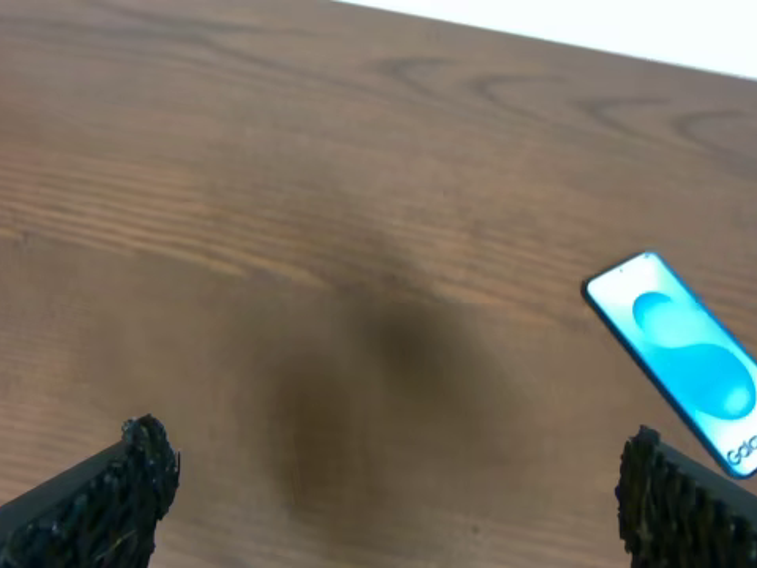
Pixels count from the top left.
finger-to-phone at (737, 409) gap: 13.2 inches
